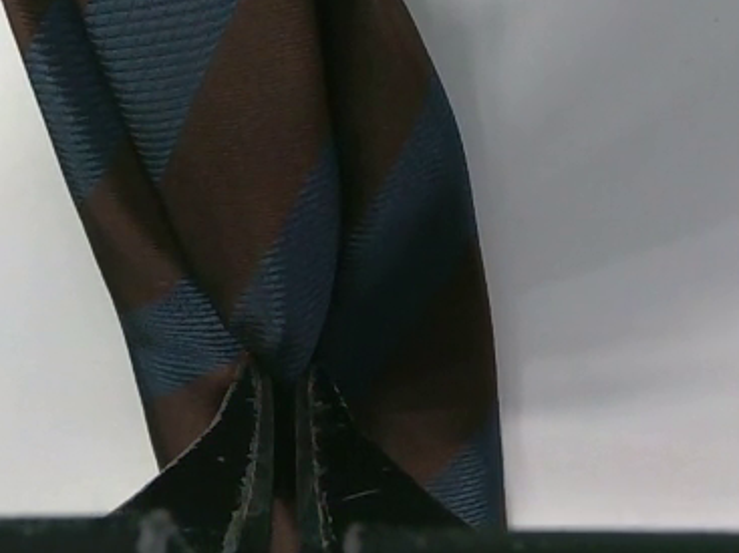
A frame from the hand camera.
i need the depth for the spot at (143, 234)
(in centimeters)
It's roughly 13.0 centimeters from the lens.
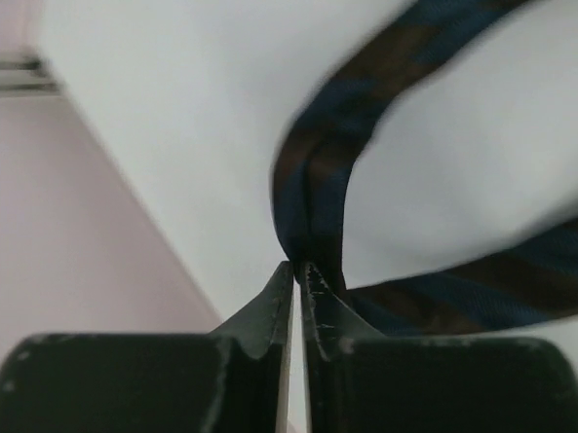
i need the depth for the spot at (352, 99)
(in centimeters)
It's roughly 18.5 centimeters from the lens.
